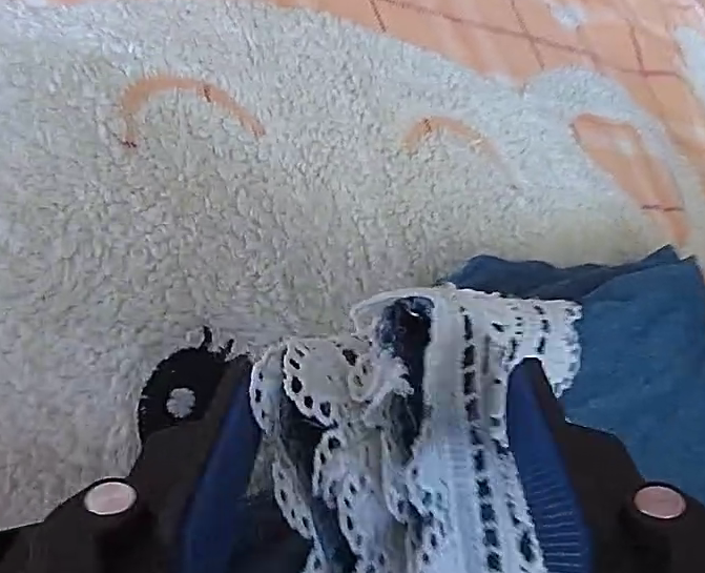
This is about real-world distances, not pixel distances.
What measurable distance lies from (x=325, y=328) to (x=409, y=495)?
6.3 cm

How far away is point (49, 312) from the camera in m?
0.135

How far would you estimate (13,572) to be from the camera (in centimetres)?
7.2

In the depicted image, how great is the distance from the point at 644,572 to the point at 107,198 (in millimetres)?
139

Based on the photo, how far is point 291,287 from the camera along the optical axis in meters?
0.166

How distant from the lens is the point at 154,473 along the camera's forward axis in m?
0.087

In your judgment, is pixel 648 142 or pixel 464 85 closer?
pixel 464 85

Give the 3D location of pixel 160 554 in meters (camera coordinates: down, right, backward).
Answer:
(0.034, -0.024, -0.074)

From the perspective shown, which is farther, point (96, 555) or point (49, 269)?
point (49, 269)

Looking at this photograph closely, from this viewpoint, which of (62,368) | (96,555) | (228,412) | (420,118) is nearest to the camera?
(96,555)

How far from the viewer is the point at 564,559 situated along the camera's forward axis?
3.18 inches

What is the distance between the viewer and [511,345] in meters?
0.131

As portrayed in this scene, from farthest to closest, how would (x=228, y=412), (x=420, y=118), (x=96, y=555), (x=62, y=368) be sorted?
1. (x=420, y=118)
2. (x=62, y=368)
3. (x=228, y=412)
4. (x=96, y=555)

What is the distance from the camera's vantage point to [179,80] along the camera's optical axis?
172 millimetres

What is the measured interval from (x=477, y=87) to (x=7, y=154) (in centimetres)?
16.2

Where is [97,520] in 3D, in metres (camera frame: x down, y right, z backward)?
(0.031, -0.033, -0.076)

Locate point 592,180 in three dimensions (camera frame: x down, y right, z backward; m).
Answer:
(-0.040, 0.093, -0.237)

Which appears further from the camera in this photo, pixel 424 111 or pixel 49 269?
pixel 424 111

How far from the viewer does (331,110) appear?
19.3 cm

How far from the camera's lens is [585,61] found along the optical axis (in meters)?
0.264

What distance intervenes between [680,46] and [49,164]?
33.8 centimetres

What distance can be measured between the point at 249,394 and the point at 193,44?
0.117m

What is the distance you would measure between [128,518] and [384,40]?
18.5 cm
